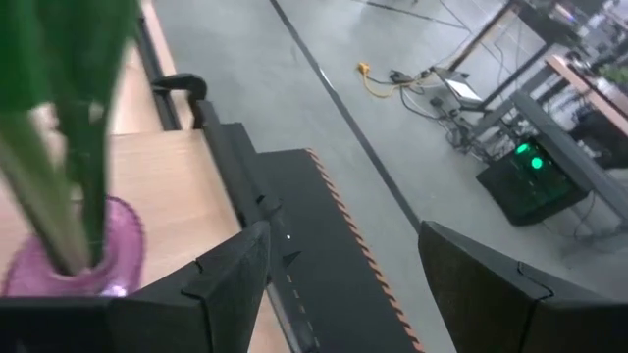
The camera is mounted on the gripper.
**Question:** What left/right and up/down correction puts the purple vase located at 33,279 dead ahead of the jaws, in metres? Roughly is fine. Digits only. Count right and up as positive.
**Answer:** [-0.11, -0.02]

